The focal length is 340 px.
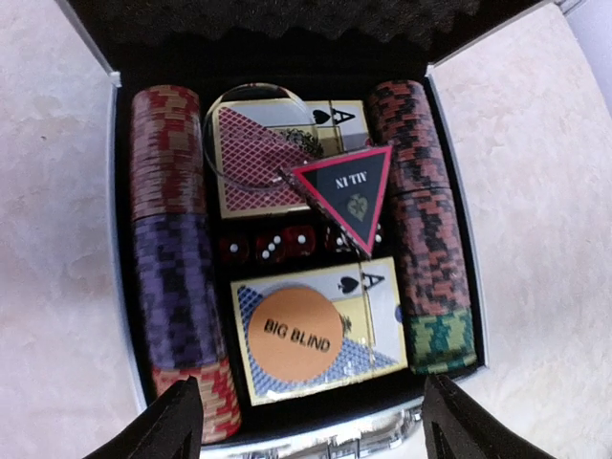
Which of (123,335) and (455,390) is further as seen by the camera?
(123,335)

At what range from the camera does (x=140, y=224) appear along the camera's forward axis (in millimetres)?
143

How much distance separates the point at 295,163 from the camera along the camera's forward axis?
6.91 inches

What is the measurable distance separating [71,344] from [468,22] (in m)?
0.292

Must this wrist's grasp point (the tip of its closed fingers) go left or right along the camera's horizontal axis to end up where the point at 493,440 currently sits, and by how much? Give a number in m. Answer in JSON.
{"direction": "right", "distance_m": 0.039}

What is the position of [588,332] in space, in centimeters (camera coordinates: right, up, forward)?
(29.5, -10.7, 25.6)

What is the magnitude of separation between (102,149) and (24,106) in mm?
83

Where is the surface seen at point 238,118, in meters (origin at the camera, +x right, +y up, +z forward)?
(-0.036, 0.059, 0.171)

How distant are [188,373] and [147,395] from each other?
3.0 centimetres

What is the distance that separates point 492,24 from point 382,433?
25.4 centimetres

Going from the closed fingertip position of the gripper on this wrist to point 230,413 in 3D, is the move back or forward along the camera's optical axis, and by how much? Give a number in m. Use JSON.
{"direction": "forward", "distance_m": 0.047}

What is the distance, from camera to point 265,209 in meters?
0.173

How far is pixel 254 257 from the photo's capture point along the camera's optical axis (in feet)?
0.573

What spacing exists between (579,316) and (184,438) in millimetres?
356

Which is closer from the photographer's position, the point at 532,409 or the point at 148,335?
the point at 148,335

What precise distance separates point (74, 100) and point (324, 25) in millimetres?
170

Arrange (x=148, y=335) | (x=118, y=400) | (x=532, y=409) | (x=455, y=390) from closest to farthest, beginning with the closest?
(x=455, y=390) < (x=148, y=335) < (x=118, y=400) < (x=532, y=409)

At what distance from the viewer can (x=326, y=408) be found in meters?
0.158

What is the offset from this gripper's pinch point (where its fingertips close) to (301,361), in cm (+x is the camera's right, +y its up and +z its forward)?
(-0.4, -1.6, 6.8)

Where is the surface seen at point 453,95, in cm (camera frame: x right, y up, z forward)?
(12.4, 11.3, 25.1)

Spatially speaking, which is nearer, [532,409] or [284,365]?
[284,365]

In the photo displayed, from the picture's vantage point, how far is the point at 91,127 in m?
0.180

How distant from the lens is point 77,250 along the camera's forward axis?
0.168 m

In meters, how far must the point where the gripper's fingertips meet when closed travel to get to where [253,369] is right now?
0.073

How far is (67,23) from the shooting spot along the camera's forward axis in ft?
0.605

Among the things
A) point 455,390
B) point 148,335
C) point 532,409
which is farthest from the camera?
point 532,409

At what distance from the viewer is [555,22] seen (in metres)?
0.345
